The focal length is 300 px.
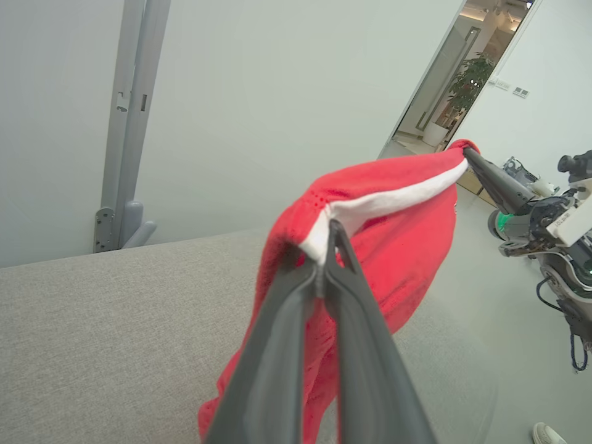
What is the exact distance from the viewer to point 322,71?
0.82 m

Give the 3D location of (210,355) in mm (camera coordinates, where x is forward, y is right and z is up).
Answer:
(333, -92, -145)

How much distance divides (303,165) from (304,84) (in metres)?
0.28

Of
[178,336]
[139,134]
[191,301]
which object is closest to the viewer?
[178,336]

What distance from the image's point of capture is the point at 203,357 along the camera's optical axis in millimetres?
326

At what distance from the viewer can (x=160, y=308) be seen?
0.36m

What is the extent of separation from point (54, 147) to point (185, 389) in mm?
486

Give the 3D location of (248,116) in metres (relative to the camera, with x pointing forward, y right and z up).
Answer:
(0.767, -0.121, 0.272)

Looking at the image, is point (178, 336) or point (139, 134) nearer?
point (178, 336)

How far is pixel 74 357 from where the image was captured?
27.7 cm

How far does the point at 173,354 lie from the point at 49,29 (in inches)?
19.51

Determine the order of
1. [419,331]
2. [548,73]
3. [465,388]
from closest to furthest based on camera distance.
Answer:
[465,388] < [419,331] < [548,73]

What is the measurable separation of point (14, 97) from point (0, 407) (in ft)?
1.46

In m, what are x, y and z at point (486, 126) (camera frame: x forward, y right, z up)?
(3.237, 2.155, 1.080)

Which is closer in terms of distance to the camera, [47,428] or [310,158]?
[47,428]

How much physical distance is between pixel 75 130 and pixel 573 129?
3.81 m

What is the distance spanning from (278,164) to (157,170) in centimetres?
36.8

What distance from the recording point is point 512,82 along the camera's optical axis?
302.8 cm

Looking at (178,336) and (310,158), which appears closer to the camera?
(178,336)

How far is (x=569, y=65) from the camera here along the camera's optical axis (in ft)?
8.68

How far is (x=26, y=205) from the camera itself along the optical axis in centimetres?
54.6

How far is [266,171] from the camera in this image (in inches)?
36.46

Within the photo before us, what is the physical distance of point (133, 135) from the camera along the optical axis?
612 mm
